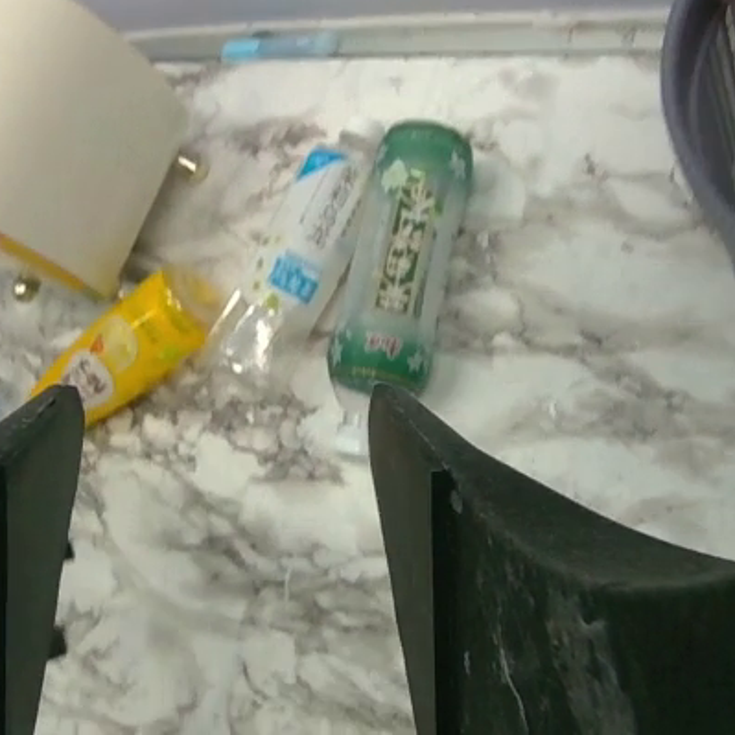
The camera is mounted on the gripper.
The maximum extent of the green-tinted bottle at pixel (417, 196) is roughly 6.8 in.
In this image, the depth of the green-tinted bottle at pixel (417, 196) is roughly 19.9 in.
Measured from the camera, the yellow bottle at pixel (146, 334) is 22.7 in away.
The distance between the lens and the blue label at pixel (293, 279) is 21.1 in.
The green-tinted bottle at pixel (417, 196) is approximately 2.4 in in width.
